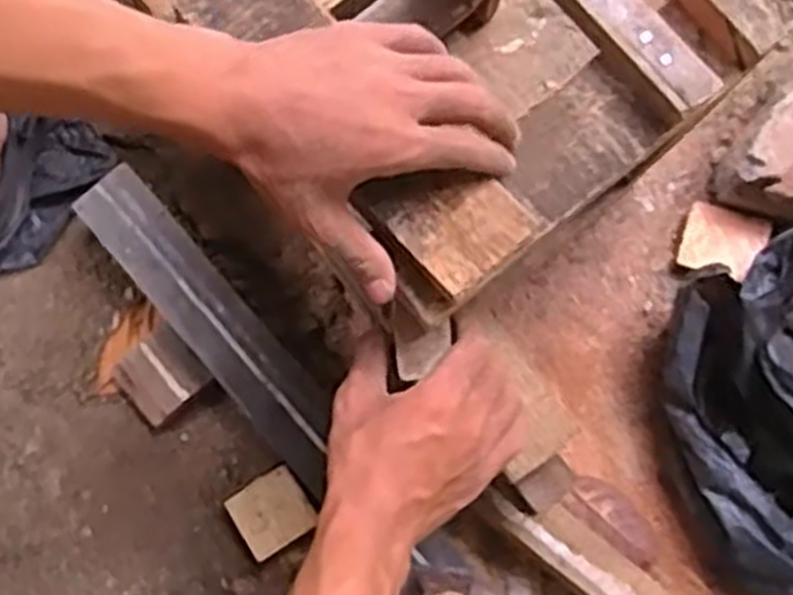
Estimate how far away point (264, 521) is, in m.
0.692
